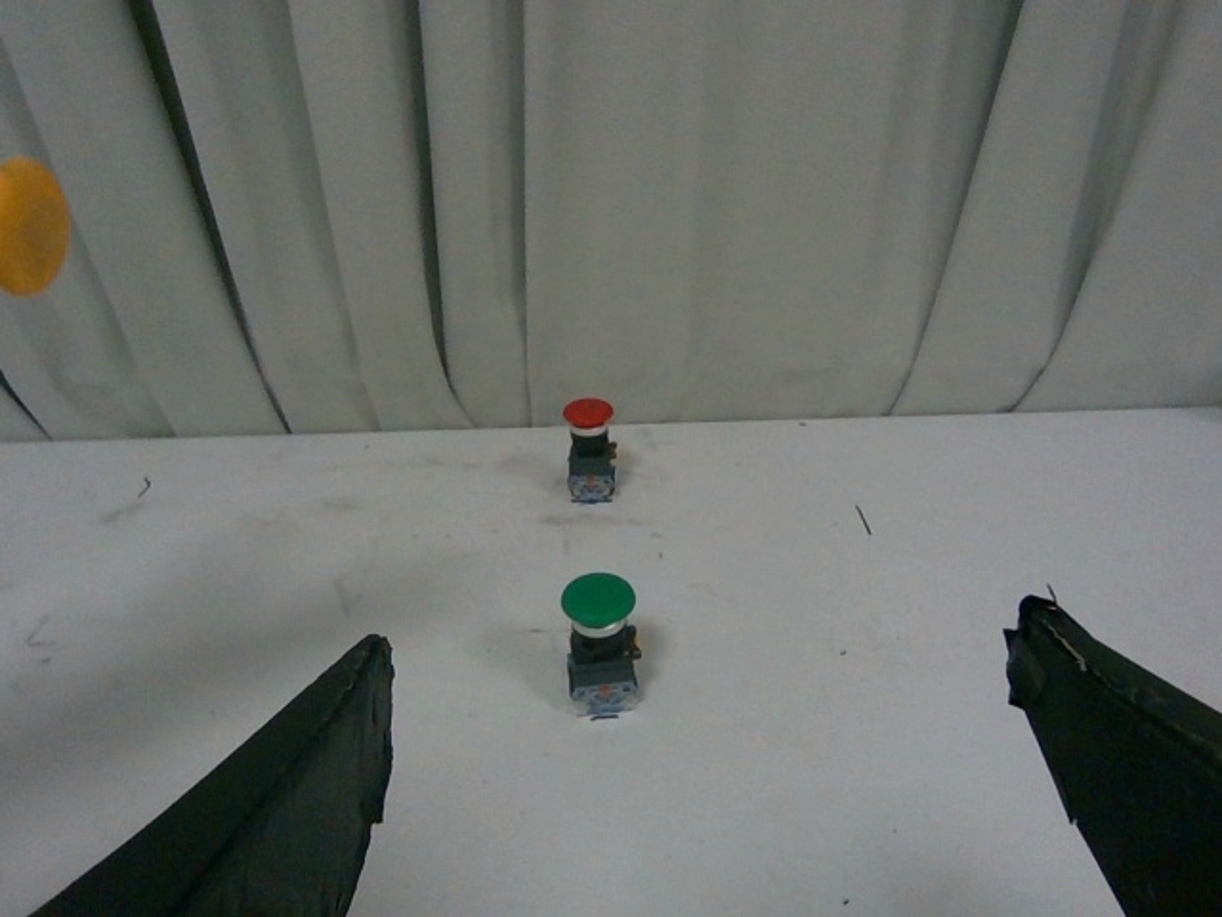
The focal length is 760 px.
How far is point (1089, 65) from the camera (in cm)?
52.0
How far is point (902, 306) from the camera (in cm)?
64.1
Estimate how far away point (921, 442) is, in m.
0.677
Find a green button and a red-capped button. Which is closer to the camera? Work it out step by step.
Green button: at (596, 600), depth ~ 39.3 cm
Red-capped button: at (587, 411), depth ~ 58.4 cm
Depths: 39.3 < 58.4
Closer: green button
